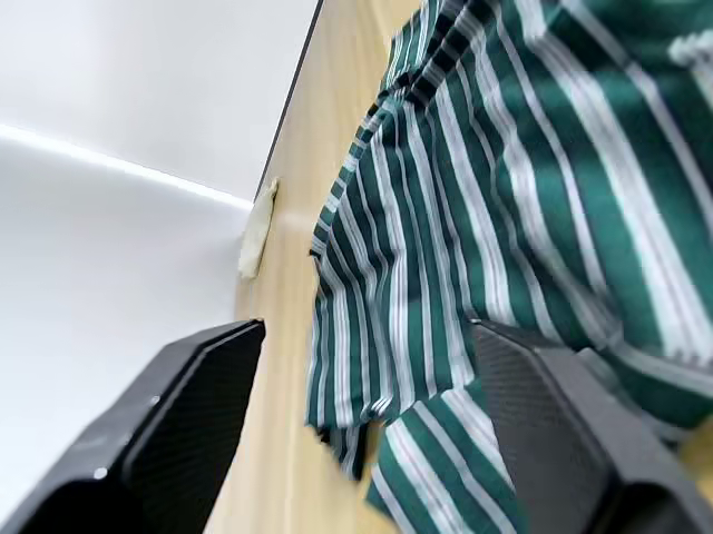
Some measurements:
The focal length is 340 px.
When point (362,219) and point (455,397) are compared by camera distance, the farther is point (362,219).
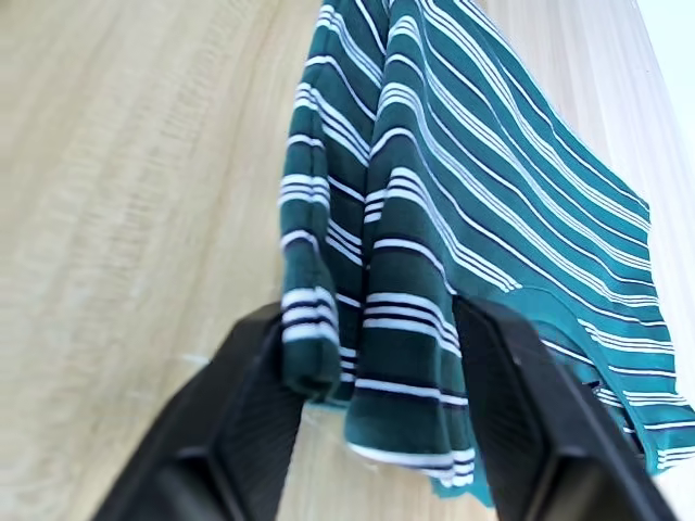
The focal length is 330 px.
When point (380,25) and point (191,202) are compared by camera distance, the farther is point (380,25).
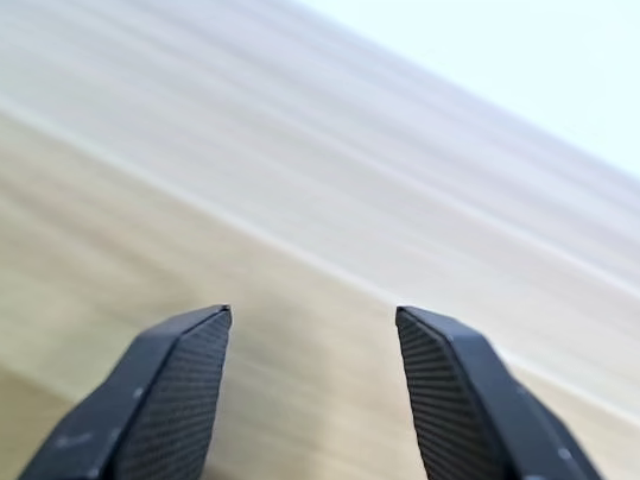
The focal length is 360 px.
When point (433,456) and point (322,358) are compared by camera distance, the farther is point (322,358).
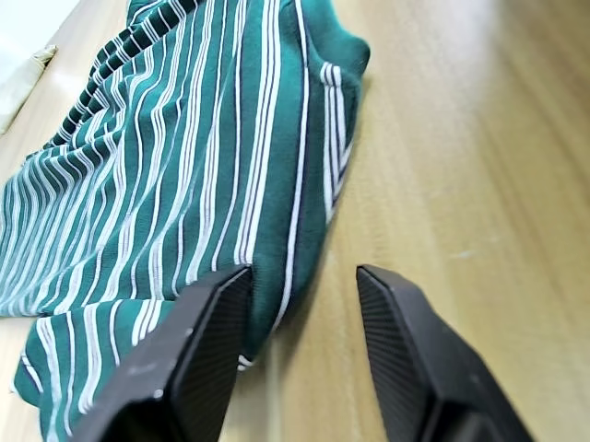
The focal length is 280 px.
When point (250,208) and point (563,350) are compared by camera distance, the farther is point (250,208).
